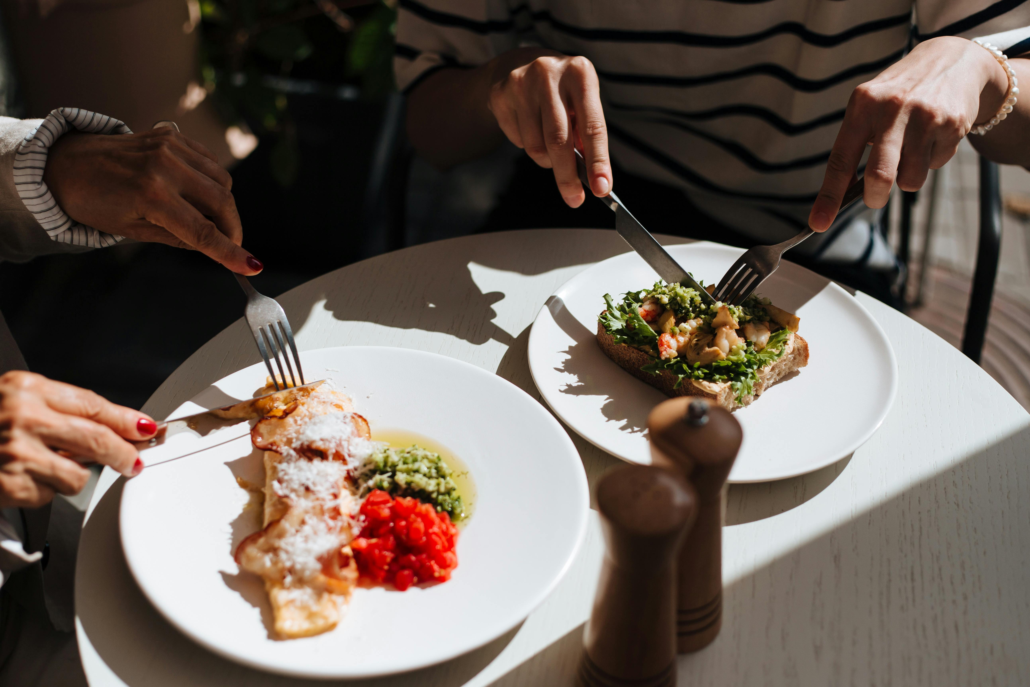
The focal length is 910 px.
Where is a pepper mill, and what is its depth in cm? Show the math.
Location: (708, 473)
Edge pixels: (695, 399), (701, 648)
Apparent size = sqrt((701 - 695)^2 + (648 - 399)^2) = 249 px
Real size: about 12.0 cm
Distance from the camera = focal length * real size / apparent size = 910 * 12.0 / 249 = 43.9 cm
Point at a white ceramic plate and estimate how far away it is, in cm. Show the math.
Location: (376, 618)
Edge pixels: (133, 573), (582, 478)
Apparent size = sqrt((582 - 133)^2 + (573 - 478)^2) = 459 px
Real size: about 27.4 cm
Distance from the camera = focal length * real size / apparent size = 910 * 27.4 / 459 = 54.3 cm
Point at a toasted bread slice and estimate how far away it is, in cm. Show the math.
Location: (698, 386)
Edge pixels: (602, 349), (803, 366)
Apparent size = sqrt((803 - 602)^2 + (366 - 349)^2) = 202 px
Real size: about 15.2 cm
Distance from the camera = focal length * real size / apparent size = 910 * 15.2 / 202 = 68.5 cm
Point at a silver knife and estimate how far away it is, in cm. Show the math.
Location: (210, 426)
Edge pixels: (140, 455), (323, 381)
Apparent size = sqrt((323 - 140)^2 + (455 - 381)^2) = 197 px
Real size: about 13.0 cm
Distance from the camera = focal length * real size / apparent size = 910 * 13.0 / 197 = 60.1 cm
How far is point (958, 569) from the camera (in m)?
0.554
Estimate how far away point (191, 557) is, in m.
0.524
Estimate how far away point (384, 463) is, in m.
0.569
